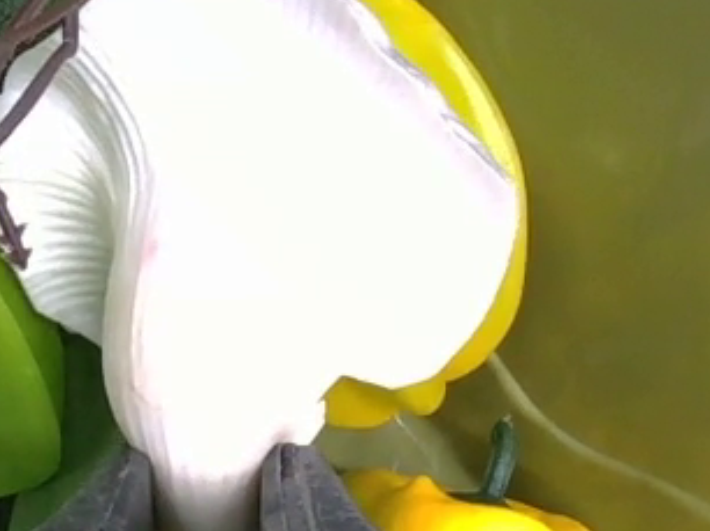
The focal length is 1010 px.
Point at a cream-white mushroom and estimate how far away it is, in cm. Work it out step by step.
Position in the image: (261, 195)
Opposite edges: (47, 89), (388, 386)
Apparent size = sqrt((388 - 47)^2 + (386 - 89)^2) = 452 px
Real size: about 6.4 cm
Depth = focal length * real size / apparent size = 1010 * 6.4 / 452 = 14.3 cm
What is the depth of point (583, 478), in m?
0.217
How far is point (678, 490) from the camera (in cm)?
20.4
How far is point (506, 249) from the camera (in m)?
0.145
